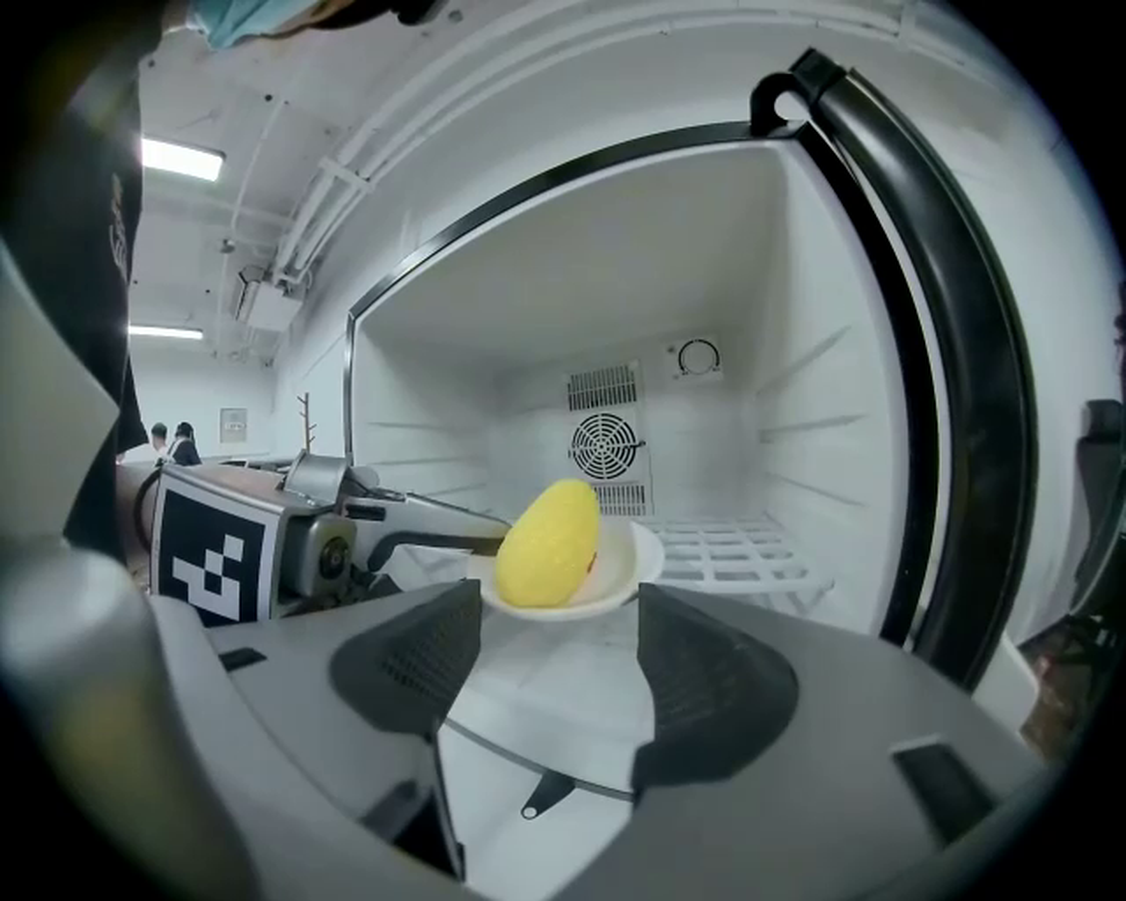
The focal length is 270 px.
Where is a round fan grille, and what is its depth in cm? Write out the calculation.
Pixel: (606, 444)
Edges: (580, 422), (627, 470)
Apparent size = sqrt((627 - 580)^2 + (470 - 422)^2) = 67 px
True size ≈ 8.2 cm
Distance from the camera = focal length * true size / apparent size = 270 * 8.2 / 67 = 33.0 cm
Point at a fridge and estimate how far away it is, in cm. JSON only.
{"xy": [704, 264], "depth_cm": 16.9}
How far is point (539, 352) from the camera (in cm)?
34.1
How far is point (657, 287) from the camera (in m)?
0.206
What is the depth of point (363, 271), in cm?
145.6
